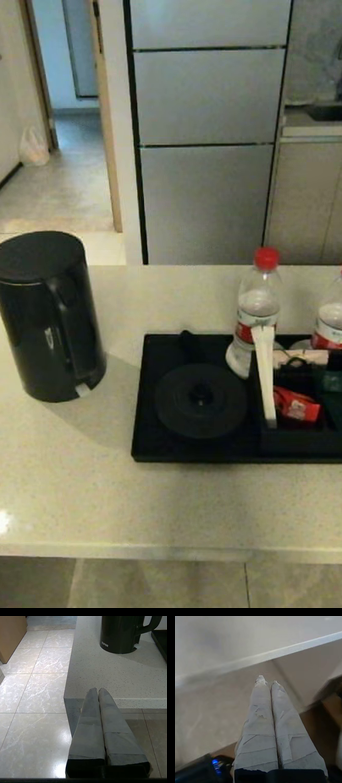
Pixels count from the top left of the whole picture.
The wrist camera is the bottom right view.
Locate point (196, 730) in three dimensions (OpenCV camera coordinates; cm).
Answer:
(-45.5, 22.7, 122.9)

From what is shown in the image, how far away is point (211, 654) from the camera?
45.4 centimetres

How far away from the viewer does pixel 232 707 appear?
4.467 feet

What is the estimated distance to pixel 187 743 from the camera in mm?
1176

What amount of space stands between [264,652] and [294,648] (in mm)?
106

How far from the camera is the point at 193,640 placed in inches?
18.43

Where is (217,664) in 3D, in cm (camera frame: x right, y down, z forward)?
(-10.8, -9.3, 44.4)

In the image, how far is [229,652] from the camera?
18.42 inches

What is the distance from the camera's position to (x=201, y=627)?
49.4 cm

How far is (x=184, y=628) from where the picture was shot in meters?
0.483

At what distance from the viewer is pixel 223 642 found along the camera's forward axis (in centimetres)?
48.1

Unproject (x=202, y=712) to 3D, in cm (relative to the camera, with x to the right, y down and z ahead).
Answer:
(-44.0, 10.0, 130.0)

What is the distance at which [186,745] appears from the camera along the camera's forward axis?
1169 millimetres
